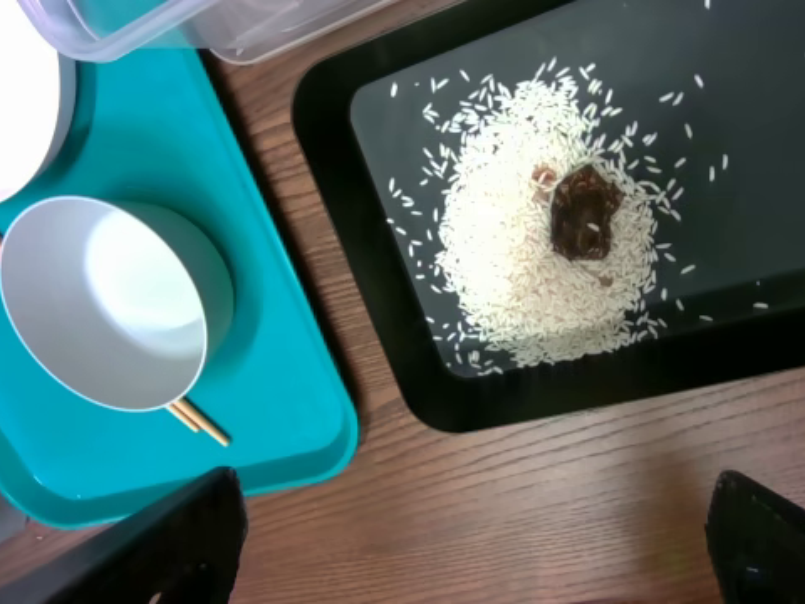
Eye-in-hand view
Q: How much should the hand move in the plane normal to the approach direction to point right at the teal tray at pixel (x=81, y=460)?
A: 28.8 centimeters to the left / 19.9 centimeters down
